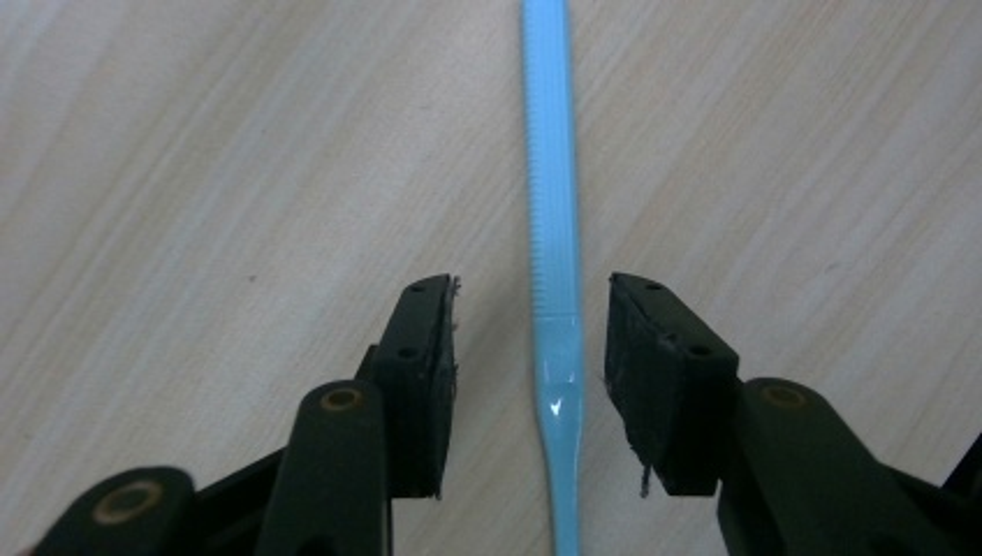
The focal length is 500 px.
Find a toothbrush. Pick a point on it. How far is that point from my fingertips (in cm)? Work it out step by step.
Where the fingertips would meet: pixel (533, 311), depth ~ 11.4 cm
Toothbrush: pixel (554, 228), depth ~ 13.4 cm
Forward = object depth - fingertip depth = 13.4 - 11.4 = 2.0 cm
Right of the fingertips ~ 0.7 cm
Down from the fingertips ~ -2.1 cm
Straight-line distance = sqrt(forward**2 + right**2 + down**2) = sqrt(2.0**2 + 0.7**2 + (-2.1)**2) = 3.0 cm
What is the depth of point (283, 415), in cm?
13.8
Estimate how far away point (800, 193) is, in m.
0.136
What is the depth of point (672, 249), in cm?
13.6
